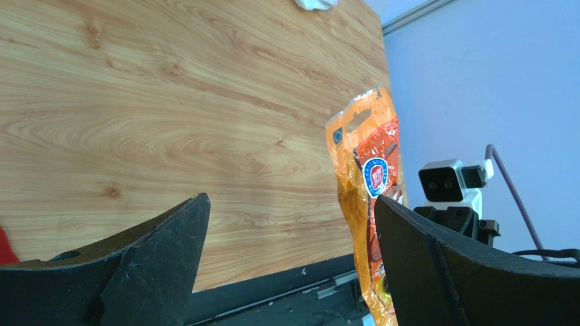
### Camera-wise, point (309,40) or point (439,218), which is closer?
Point (439,218)

### Tell me how far into the scene point (94,79) sits, measured from the camera.
About 12.0 in

### What distance separates point (466,79) from the camera?
About 32.1 in

### What's the distance to point (363,182) from the camera position?
About 7.3 in

### How far is point (368,60) from where the picture was taken?
About 32.4 in

### What's the camera's distance to point (406,199)?
About 33.2 in

